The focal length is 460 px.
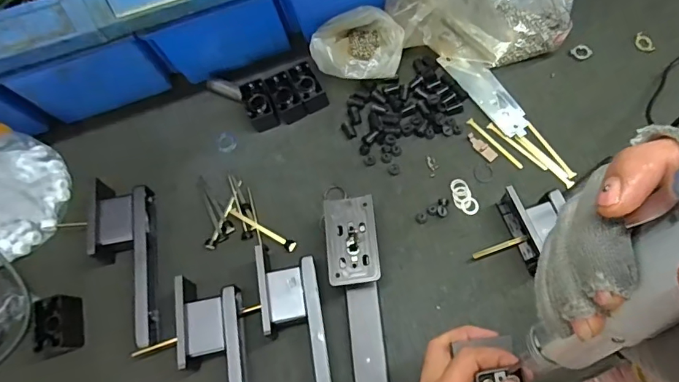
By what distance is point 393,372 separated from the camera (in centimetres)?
44.8

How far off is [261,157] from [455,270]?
0.258 m

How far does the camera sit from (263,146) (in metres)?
0.563

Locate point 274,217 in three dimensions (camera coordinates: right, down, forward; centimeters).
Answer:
(-6.9, 2.9, 52.3)

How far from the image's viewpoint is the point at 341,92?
55.8 centimetres

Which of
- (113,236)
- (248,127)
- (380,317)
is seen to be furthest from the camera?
(248,127)

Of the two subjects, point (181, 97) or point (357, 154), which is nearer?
point (357, 154)

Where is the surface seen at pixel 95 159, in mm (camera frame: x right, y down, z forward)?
(-284, -39, 583)

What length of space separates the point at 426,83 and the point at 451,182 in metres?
0.127

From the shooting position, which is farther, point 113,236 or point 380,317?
point 113,236

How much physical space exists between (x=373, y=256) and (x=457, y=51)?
27.2 centimetres

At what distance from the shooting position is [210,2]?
418 mm

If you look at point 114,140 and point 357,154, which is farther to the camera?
point 114,140

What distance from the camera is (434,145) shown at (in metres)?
0.518

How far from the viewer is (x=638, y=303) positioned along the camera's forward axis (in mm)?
173

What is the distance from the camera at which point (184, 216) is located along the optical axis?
1.781 feet

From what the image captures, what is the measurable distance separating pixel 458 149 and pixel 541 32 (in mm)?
168

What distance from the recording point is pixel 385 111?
53.8 cm

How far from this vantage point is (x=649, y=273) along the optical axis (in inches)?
6.43

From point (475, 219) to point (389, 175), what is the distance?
10.7 centimetres

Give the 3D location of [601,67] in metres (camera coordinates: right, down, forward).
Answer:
(0.316, -0.148, 0.514)

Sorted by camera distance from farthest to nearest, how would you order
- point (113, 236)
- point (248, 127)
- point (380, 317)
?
point (248, 127) → point (113, 236) → point (380, 317)

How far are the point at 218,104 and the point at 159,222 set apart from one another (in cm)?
15.6
